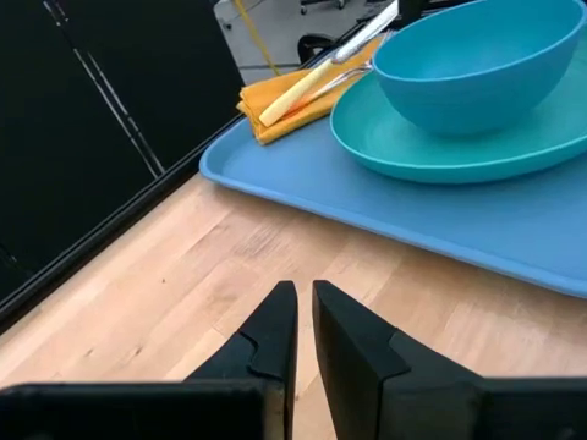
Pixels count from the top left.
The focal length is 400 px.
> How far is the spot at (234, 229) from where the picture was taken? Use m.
roughly 0.38 meters
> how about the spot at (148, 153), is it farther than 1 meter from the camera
yes
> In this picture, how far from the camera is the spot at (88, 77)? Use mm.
roughly 1861 millimeters
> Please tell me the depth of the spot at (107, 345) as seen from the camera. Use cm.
roughly 31 centimeters
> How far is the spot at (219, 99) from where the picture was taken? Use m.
roughly 2.45 meters
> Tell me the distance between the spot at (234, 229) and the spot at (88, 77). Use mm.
roughly 1896 millimeters
